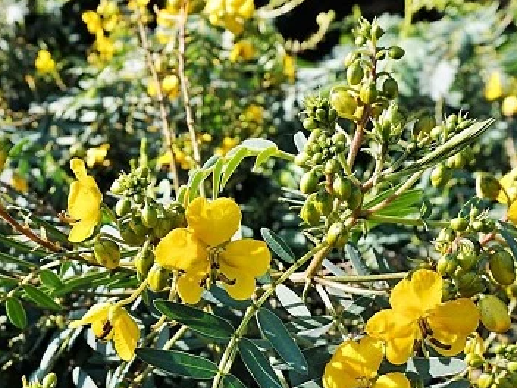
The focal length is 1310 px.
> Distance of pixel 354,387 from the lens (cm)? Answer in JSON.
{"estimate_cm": 38.5}
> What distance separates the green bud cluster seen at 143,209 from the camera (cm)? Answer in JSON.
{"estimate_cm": 38.5}
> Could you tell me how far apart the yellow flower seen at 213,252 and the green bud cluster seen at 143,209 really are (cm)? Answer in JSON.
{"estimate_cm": 2.4}
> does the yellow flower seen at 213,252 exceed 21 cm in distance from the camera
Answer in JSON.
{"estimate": true}
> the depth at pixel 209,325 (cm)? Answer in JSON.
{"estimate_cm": 39.9}
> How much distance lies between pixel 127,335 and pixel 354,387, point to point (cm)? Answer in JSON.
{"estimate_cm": 7.0}
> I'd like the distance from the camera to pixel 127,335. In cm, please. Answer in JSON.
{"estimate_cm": 39.6}
